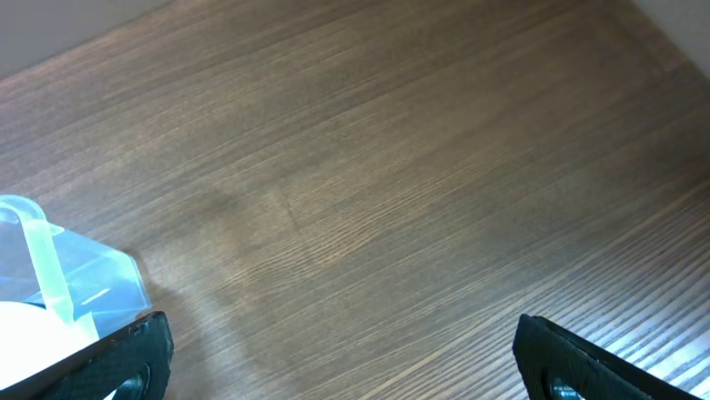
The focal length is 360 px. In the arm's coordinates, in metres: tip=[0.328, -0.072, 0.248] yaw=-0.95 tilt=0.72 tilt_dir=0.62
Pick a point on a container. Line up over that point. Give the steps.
Container: at (64, 273)
Going straight down, the gripper lands at: (351, 313)
Gap right in the image ~ -0.211 m
Gap up in the image ~ 0.026 m
Image right, in the arm's axes = (cos(yaw), sin(yaw)) = (cos(-0.95), sin(-0.95)) = (0.582, -0.813)
Image up, in the arm's axes = (-sin(yaw), cos(yaw)) = (0.813, 0.582)
Move = gap right * image right + gap up * image up = -0.211 * (0.582, -0.813) + 0.026 * (0.813, 0.582) = (-0.102, 0.187) m
Target = tip + move = (0.328, -0.072) + (-0.102, 0.187) = (0.226, 0.115) m
Length of the move = sqrt((-0.102)**2 + 0.187**2) = 0.213 m
Lined up before the move (within 0.02 m)? 0.213 >= 0.02, so no
